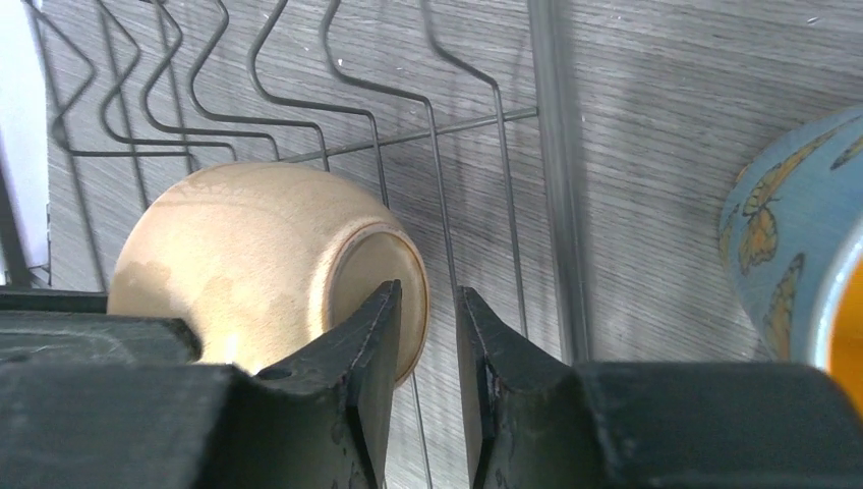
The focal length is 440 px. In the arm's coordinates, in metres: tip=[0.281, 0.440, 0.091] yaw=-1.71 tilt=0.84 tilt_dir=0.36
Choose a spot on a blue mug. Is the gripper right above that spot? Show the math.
Blue mug: at (792, 211)
Going straight down, the gripper lands at: (498, 259)
Gap right in the image ≈ 0.094 m
Gap up in the image ≈ 0.034 m
Image right, in the arm's axes = (cos(yaw), sin(yaw)) = (cos(-1.71), sin(-1.71)) = (-0.139, -0.990)
Image up, in the arm's axes = (-sin(yaw), cos(yaw)) = (0.990, -0.139)
Move = gap right × image right + gap up × image up = 0.094 × (-0.139, -0.990) + 0.034 × (0.990, -0.139) = (0.021, -0.098) m
Goal = tip + move = (0.281, 0.440) + (0.021, -0.098) = (0.302, 0.342) m
Distance to move = √(0.021² + (-0.098)²) = 0.100 m
Lined up (within 0.02 m)? 0.100 ≥ 0.02, so no
